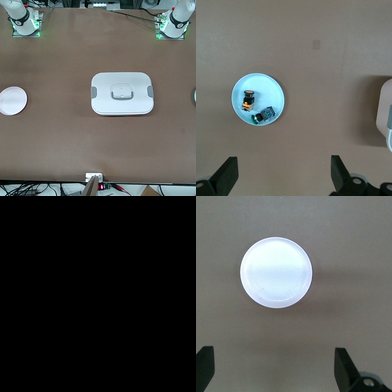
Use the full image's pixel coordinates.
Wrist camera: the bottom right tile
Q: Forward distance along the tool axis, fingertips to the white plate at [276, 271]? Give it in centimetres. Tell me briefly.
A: 38.6 centimetres or so.
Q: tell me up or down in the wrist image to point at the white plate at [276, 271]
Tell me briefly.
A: Move up in the image.
